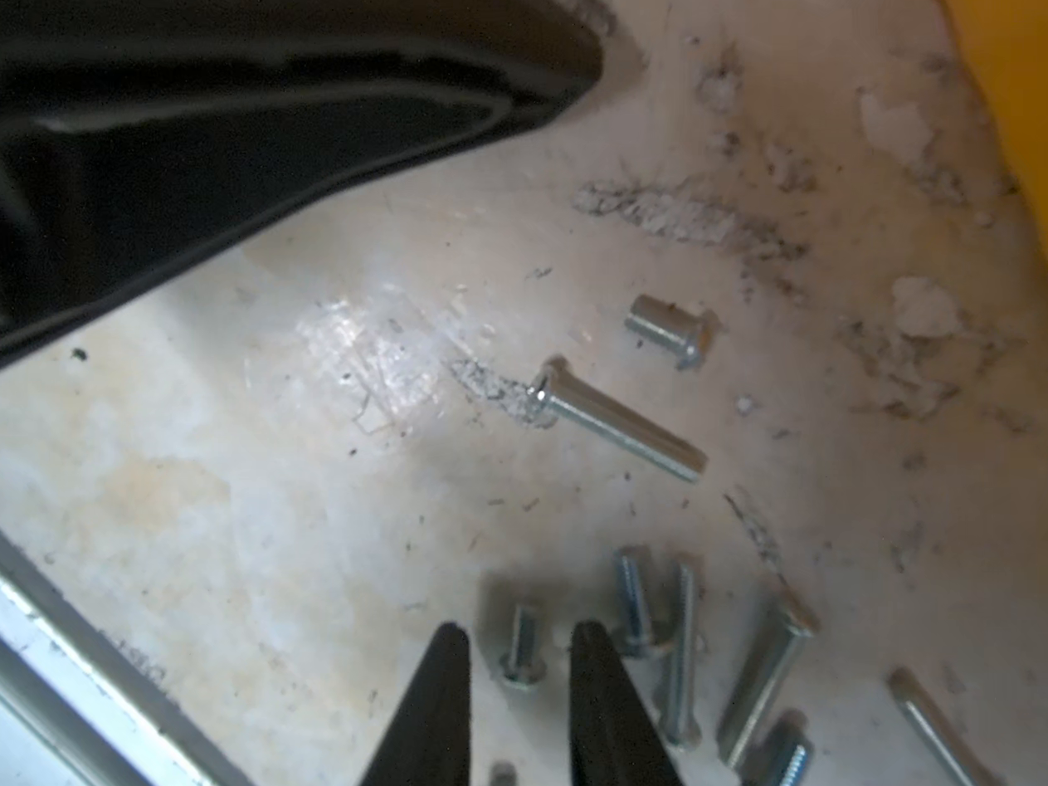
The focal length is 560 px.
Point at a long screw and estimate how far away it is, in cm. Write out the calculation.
Position in the image: (681, 733)
Endpoints: (678, 561), (680, 748)
Size in the image = sqrt((680 - 678)^2 + (748 - 561)^2) = 187 px
Physical size: about 3.4 cm
Distance = focal length * physical size / size in the image = 560 * 3.4 / 187 = 10.2 cm
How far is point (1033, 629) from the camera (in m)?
0.102
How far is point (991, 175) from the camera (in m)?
0.090
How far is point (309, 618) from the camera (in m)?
0.107
